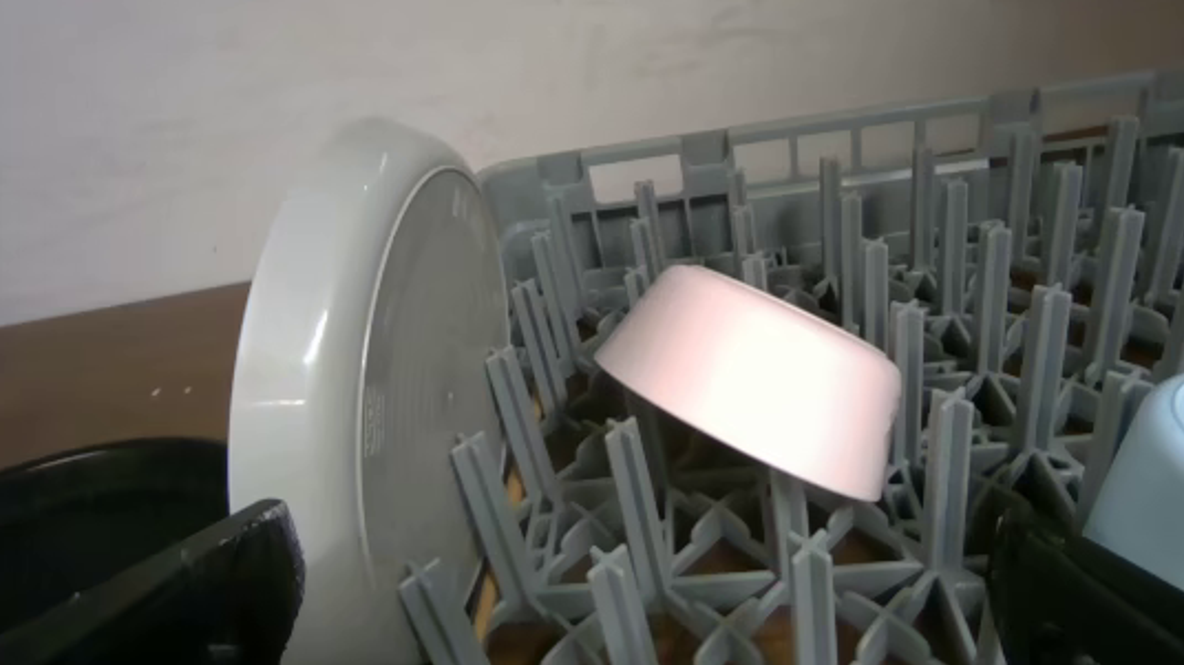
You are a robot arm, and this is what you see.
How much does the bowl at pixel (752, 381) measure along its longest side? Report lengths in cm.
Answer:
10.5cm
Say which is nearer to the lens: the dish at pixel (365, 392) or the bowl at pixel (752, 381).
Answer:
The dish
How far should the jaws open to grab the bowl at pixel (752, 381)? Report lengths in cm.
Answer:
5.4cm
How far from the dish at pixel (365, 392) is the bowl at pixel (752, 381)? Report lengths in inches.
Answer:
4.7in
